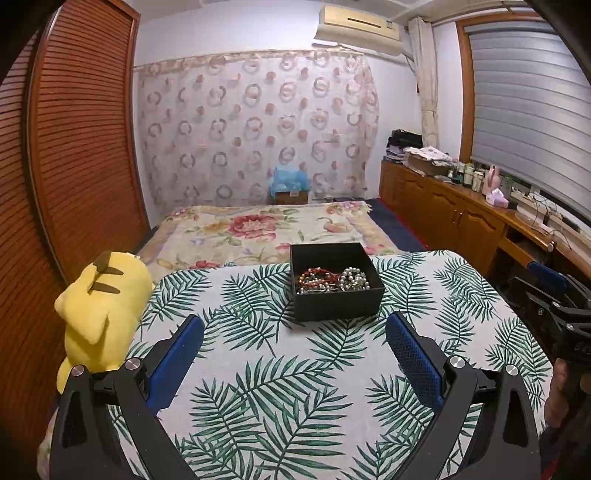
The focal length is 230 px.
Query: Where would you grab the yellow plush toy, its left or right side, to pull it out toward the nearest side edge of the image?
Result: left
Query: Which half of the photo should I crop off to keep the yellow plush toy, right or left?
Result: right
